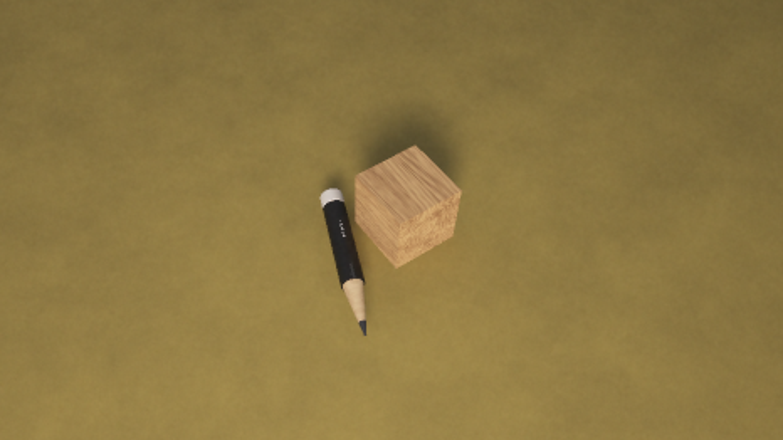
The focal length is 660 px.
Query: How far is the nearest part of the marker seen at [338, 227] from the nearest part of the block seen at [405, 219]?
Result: 6 millimetres
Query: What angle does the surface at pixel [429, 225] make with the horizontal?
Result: 90°
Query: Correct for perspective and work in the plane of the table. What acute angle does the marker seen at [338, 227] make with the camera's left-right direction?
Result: 76°
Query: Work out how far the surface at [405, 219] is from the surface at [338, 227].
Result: 58 millimetres
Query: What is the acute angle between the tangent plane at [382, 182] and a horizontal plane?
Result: 0°
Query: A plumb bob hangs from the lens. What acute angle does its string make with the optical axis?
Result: 38°
